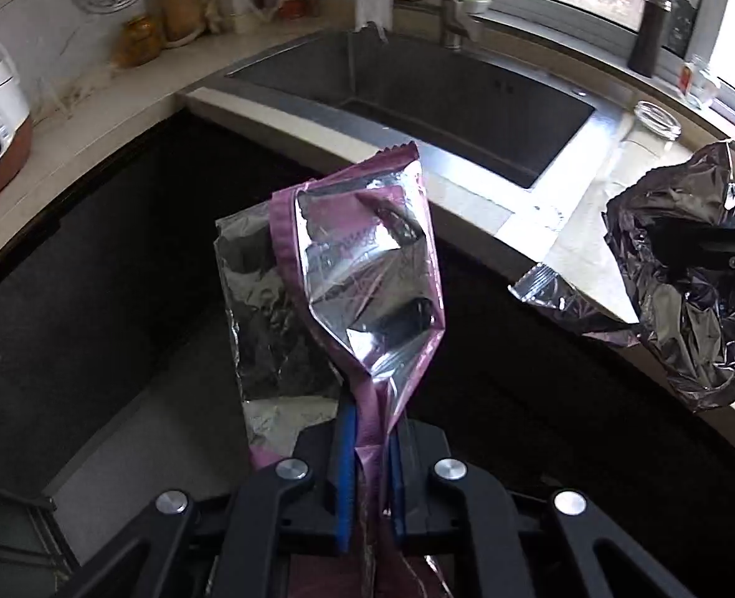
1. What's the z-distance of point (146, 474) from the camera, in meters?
0.866 m.
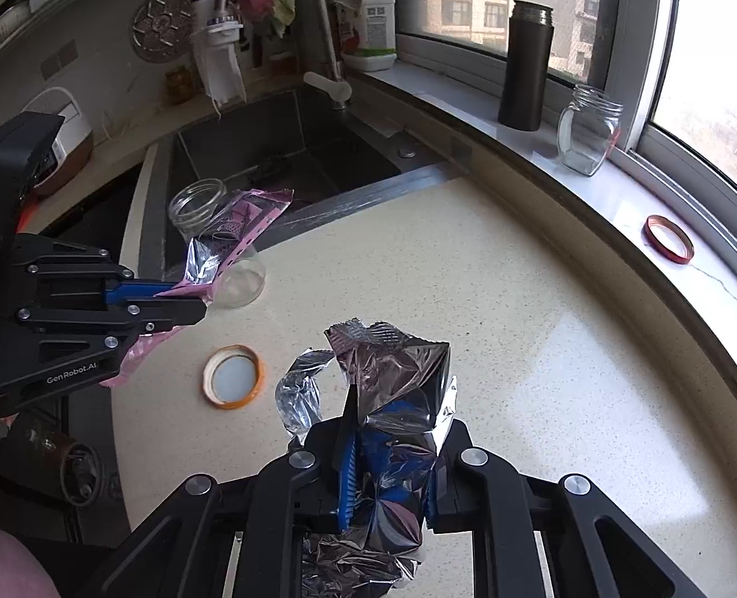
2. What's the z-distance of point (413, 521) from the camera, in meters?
0.077 m.
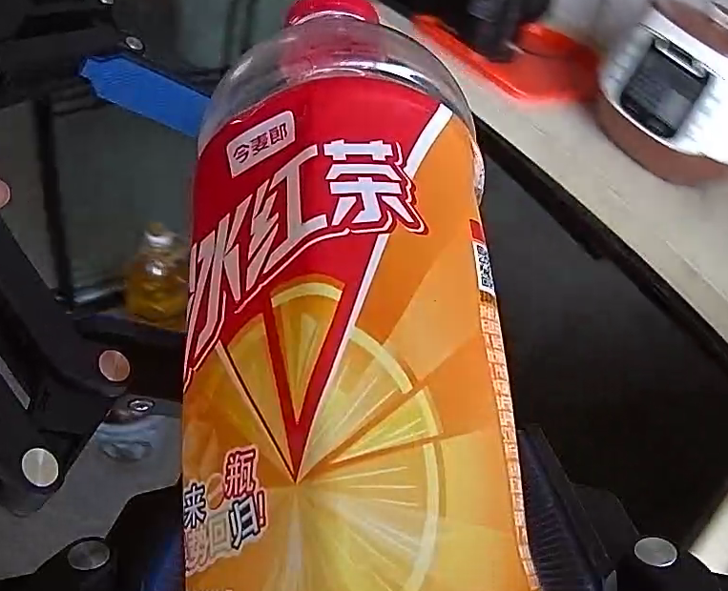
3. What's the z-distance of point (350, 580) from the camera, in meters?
0.068 m.
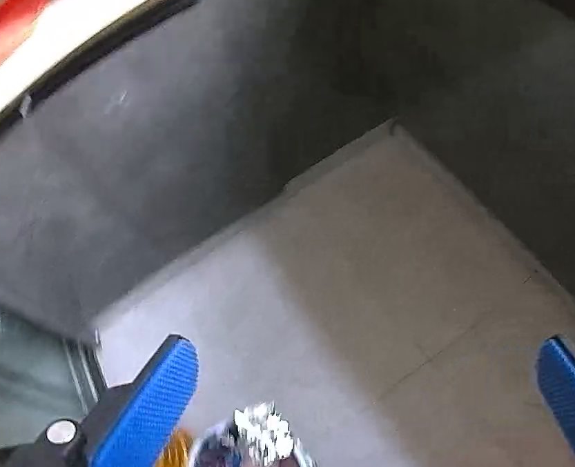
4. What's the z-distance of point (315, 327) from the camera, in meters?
0.982 m.
